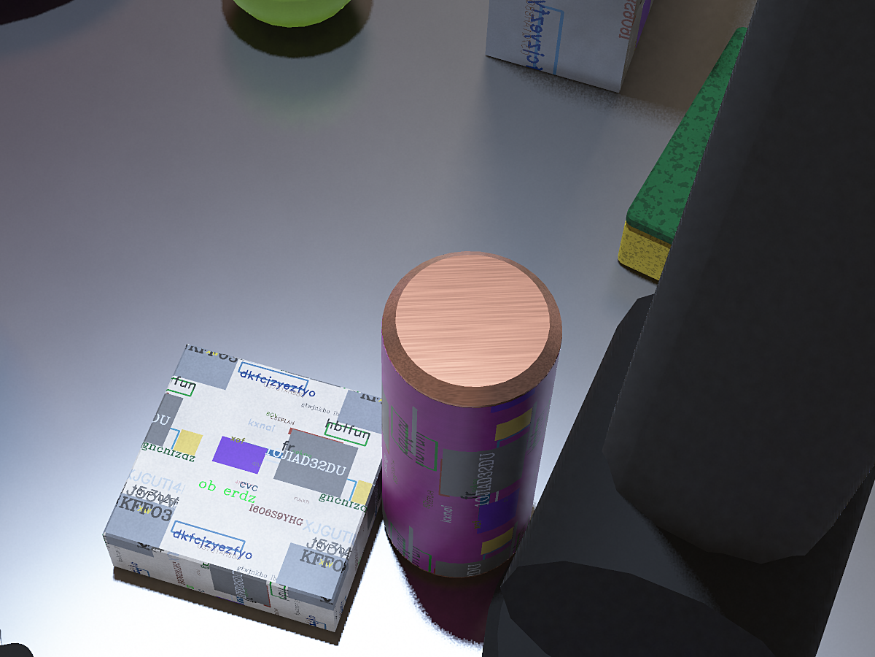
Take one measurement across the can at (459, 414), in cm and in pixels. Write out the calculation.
True size ≈ 5.1 cm
Opposite edges: (382, 414), (548, 414)
Apparent size = 548 - 382 = 166 px
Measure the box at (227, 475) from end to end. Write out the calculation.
True size ≈ 8.5 cm
Opposite edges: (140, 449), (374, 520)
Apparent size = sqrt((374 - 140)^2 + (520 - 449)^2) = 245 px
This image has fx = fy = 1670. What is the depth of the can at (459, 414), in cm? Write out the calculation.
Depth = focal length * true size / apparent size = 1670 * 5.1 / 166 = 51.3 cm
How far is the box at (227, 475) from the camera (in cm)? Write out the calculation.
Depth = focal length * true size / apparent size = 1670 * 8.5 / 245 = 57.9 cm
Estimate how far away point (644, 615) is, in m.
0.41
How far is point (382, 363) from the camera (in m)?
0.50
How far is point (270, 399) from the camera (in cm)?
59.2
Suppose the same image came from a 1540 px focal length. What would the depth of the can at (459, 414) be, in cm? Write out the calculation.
Depth = focal length * true size / apparent size = 1540 * 5.1 / 166 = 47.3 cm
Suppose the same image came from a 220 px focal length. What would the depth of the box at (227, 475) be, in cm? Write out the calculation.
Depth = focal length * true size / apparent size = 220 * 8.5 / 245 = 7.6 cm
